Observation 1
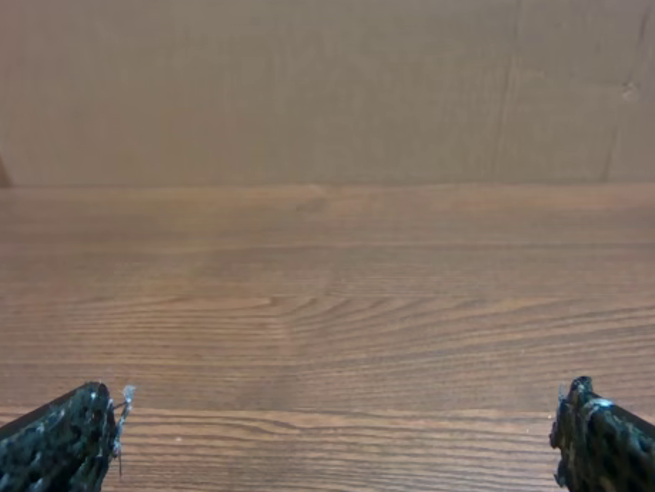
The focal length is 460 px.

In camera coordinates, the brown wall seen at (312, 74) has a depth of 56.1 cm.
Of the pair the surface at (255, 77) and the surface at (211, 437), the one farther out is the surface at (255, 77).
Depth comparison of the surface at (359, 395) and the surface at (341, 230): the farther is the surface at (341, 230).
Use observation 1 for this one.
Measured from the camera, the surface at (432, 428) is 28.5 cm away.
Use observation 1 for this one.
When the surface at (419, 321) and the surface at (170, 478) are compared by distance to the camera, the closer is the surface at (170, 478).
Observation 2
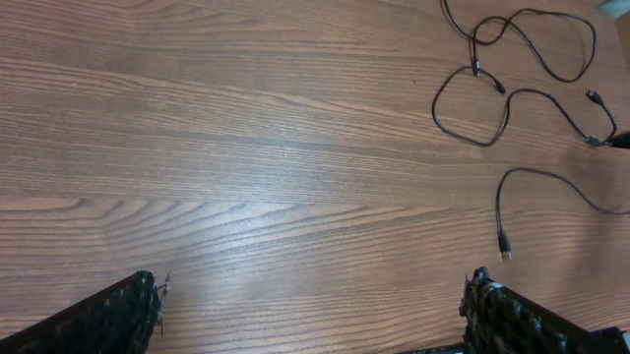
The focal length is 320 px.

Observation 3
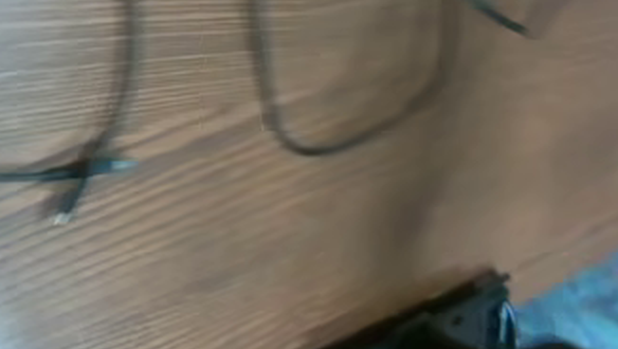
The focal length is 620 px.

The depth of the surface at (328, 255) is 47.4 cm.
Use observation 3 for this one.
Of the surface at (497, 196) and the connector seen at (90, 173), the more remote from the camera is the surface at (497, 196).
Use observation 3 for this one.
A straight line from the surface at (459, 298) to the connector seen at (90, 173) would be 37.8 cm long.
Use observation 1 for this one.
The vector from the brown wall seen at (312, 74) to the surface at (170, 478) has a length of 45.5 cm.
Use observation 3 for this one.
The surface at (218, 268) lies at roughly 40.5 cm from the camera.
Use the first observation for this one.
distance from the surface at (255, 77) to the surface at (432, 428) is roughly 45.2 cm
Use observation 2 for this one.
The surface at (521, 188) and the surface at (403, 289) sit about 31.8 cm from each other.
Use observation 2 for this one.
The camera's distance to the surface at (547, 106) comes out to 67.1 cm.
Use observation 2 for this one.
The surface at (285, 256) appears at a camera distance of 42.0 cm.
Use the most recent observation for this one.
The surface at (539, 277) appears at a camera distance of 70.5 cm.
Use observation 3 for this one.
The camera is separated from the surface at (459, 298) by 58.1 cm.
